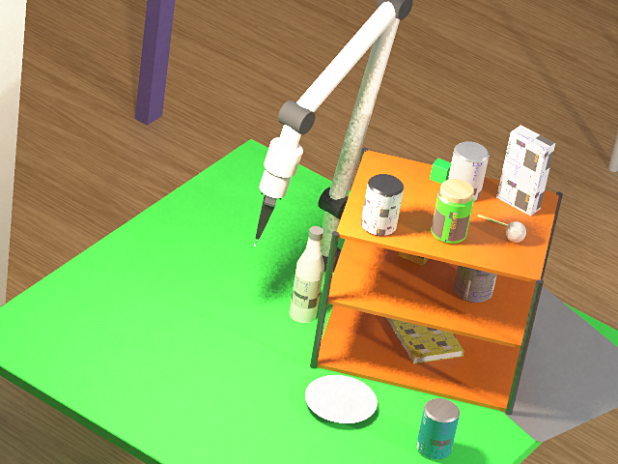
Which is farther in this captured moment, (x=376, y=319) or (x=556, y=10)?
(x=556, y=10)

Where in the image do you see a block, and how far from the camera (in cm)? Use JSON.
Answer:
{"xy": [440, 171], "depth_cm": 511.8}

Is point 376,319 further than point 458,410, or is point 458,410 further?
point 376,319

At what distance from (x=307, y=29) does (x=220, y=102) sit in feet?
1.707

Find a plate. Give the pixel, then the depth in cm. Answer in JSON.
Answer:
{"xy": [341, 398], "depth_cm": 507.9}

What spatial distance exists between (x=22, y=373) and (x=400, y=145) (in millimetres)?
2187

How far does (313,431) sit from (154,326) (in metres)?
0.450

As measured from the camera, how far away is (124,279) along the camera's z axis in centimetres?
531.2

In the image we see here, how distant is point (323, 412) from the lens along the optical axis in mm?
5030

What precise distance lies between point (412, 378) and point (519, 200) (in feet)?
1.453

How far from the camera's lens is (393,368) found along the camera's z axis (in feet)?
16.960

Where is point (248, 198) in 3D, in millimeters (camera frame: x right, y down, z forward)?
(-140, -77, 5615)

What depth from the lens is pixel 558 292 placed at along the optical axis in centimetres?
649.2

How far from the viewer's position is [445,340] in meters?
5.242

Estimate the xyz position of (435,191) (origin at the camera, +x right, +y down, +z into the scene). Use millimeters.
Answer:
(268, -85, 5108)

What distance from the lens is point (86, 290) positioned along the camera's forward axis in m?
5.265

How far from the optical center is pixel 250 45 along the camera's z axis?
727.7 centimetres

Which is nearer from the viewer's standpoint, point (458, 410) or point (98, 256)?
point (458, 410)

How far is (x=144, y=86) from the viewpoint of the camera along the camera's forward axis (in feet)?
22.318
